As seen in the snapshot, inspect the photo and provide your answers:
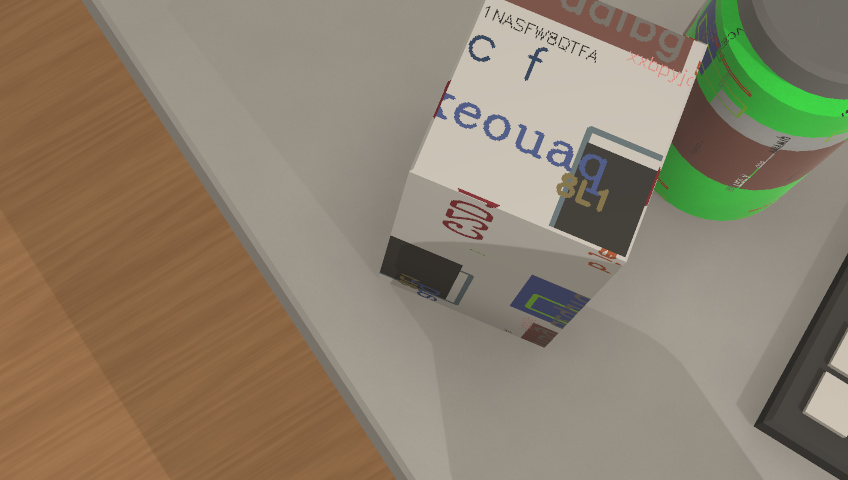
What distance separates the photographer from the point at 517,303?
1.518ft

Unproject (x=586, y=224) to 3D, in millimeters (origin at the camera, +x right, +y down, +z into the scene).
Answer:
(43, -4, 385)

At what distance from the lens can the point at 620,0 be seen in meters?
0.539

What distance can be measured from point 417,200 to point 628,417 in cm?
13.8

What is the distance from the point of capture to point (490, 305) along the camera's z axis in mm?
477

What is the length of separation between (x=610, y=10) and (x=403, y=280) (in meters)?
0.131

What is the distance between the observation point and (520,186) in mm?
386

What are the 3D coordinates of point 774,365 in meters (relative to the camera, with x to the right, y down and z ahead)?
(0.122, 0.044, 0.509)

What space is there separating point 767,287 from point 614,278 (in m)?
0.055

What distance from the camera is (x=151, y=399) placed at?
126.3cm

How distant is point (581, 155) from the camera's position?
390mm

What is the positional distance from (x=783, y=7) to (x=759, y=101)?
0.032 m

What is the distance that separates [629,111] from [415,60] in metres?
0.146

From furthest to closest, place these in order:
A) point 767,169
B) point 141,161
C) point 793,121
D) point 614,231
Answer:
point 141,161, point 767,169, point 793,121, point 614,231

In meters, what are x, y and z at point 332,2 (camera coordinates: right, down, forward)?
(-0.033, -0.086, 0.527)

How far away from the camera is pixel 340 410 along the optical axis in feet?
4.190

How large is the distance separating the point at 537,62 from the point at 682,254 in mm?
145

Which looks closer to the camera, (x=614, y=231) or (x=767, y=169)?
(x=614, y=231)

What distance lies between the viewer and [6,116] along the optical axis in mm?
1316

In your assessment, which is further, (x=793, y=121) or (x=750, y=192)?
(x=750, y=192)

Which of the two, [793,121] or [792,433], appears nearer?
[793,121]

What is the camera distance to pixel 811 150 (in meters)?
0.440

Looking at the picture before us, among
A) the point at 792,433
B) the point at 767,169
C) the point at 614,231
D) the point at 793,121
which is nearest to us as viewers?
the point at 614,231
